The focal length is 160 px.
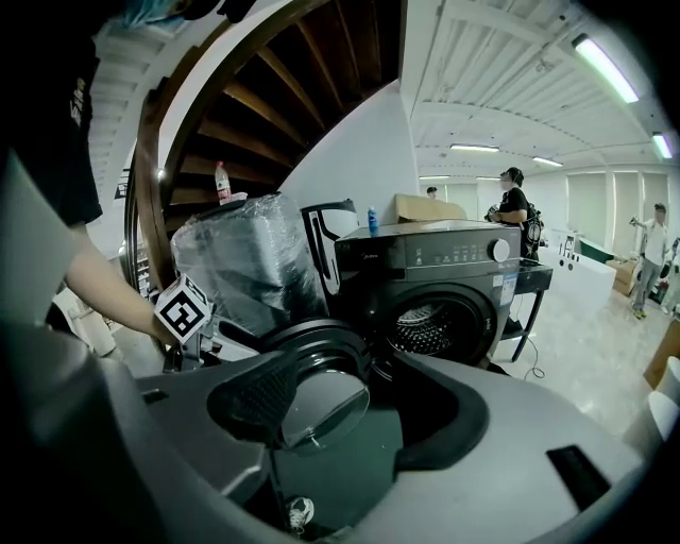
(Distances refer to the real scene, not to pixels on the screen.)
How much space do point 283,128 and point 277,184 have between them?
0.69 meters

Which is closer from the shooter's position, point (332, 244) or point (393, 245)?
point (393, 245)

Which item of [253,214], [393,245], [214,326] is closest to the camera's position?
[214,326]

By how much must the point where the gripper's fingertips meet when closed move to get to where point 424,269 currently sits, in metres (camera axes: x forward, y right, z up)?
(0.317, 0.236, 0.064)

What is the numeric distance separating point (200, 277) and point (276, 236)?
41.3cm

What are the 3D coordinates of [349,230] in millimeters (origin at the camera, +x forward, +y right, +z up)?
(1339, 51, 367)

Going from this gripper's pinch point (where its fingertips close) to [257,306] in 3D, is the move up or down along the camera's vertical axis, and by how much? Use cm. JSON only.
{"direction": "down", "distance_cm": 9.0}

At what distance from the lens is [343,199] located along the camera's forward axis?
1695 mm

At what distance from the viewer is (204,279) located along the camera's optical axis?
59.2 centimetres

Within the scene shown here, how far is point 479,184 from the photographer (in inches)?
169.53

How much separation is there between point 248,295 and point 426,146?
4.39 m

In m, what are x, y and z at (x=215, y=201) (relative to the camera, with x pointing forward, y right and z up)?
(1.149, -1.149, 0.646)

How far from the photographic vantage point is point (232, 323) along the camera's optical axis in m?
0.30

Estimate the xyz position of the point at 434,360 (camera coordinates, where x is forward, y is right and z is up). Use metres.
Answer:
(0.068, 0.045, -0.044)

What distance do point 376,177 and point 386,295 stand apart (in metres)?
1.57

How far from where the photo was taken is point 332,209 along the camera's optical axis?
50.19 inches

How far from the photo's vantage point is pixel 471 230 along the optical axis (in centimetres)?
36.6

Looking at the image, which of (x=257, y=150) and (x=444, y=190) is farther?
(x=444, y=190)

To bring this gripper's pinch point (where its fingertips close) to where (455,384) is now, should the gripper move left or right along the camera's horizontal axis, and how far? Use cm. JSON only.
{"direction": "right", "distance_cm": 5.0}

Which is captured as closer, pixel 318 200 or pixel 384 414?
pixel 384 414

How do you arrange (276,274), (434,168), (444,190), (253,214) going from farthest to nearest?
(444,190), (434,168), (276,274), (253,214)

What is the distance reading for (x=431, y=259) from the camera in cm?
41.0

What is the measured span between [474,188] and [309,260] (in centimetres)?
678.3

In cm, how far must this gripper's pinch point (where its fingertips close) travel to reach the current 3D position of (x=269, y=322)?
66.4

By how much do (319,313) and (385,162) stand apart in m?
1.66

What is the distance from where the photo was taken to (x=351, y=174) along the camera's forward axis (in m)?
1.58

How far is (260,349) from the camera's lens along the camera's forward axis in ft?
0.95
